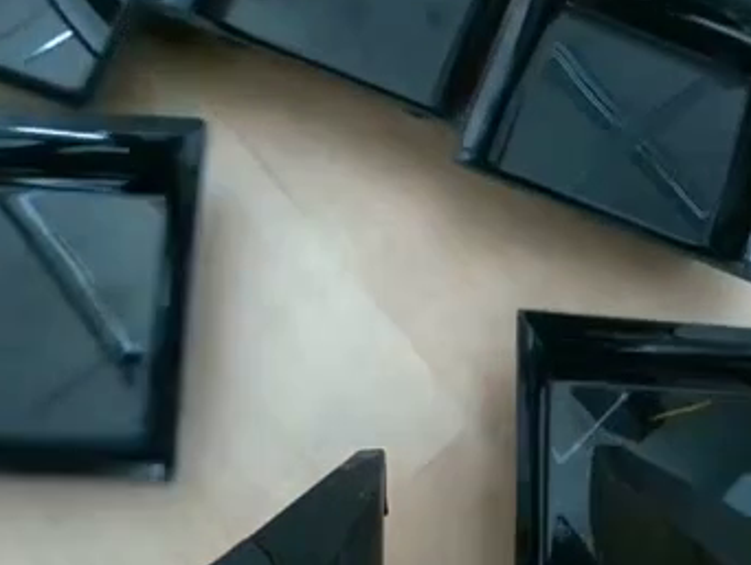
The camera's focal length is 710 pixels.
Q1. Estimate how far the square plate located at (708,471) sits to the left or right of the gripper tips. (Unit: centimeters) Digits only. Use signs: + is right.
A1. 4.1

Q2. Depth of the square plate located at (708,471) from the viewer, in centimeters? Digits only.
A2. 12.3

